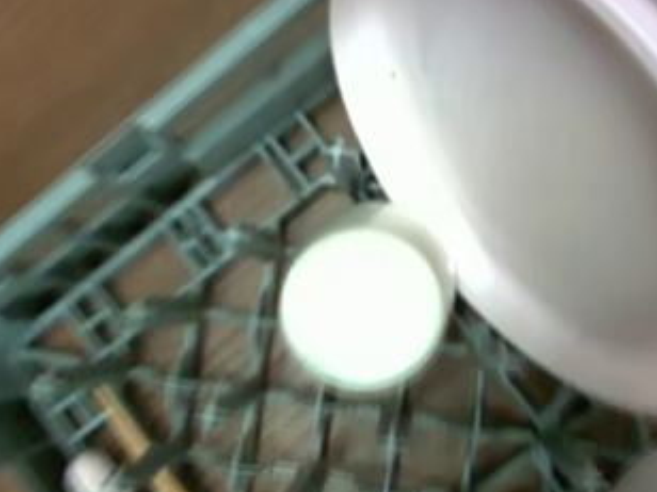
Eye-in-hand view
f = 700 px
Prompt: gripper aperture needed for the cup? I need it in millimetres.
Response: roughly 66 mm

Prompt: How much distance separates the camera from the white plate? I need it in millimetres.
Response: roughly 238 mm

